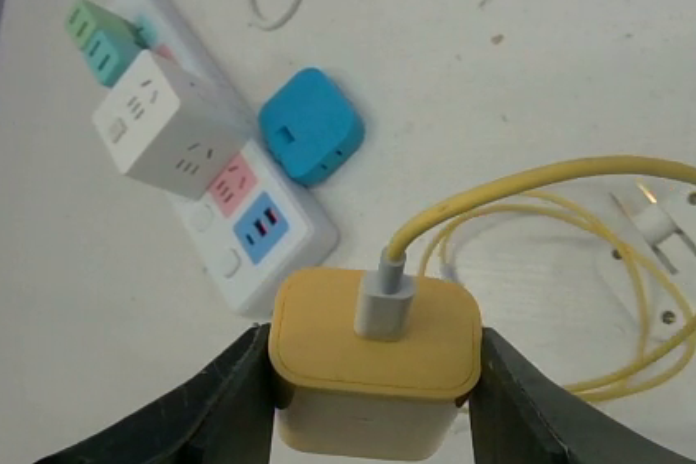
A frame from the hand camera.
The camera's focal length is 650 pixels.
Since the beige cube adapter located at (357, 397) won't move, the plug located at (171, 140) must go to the right in the image to meet it.
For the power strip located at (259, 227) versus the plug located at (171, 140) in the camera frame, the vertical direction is down.
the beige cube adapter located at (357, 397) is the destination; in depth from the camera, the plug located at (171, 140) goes closer
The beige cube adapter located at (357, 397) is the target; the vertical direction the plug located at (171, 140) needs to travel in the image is down.
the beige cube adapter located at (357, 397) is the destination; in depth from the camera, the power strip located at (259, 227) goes closer
